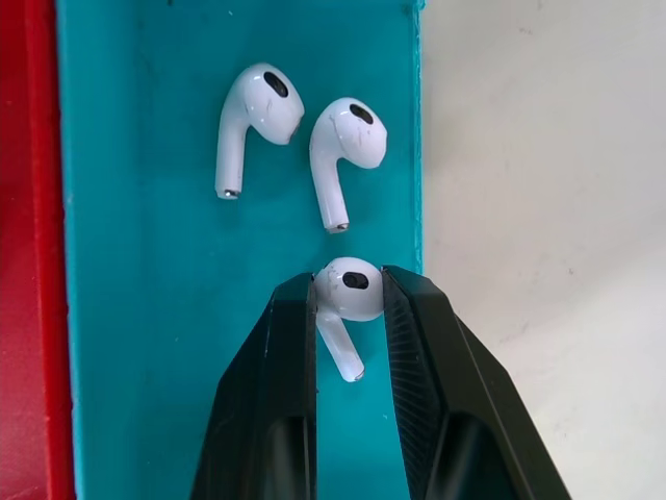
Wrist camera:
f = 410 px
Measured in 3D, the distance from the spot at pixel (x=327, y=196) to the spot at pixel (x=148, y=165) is 4.9 centimetres.
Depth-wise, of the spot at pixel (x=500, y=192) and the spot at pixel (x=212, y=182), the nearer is the spot at pixel (x=212, y=182).
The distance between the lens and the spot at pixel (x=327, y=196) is 11.4 centimetres.
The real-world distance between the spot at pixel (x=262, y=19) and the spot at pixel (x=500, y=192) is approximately 9.0 centimetres.
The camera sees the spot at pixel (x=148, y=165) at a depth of 11.0 centimetres.
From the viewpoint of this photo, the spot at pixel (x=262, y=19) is 11.5 centimetres away.
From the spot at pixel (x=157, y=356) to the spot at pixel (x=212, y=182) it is 5.1 centimetres.
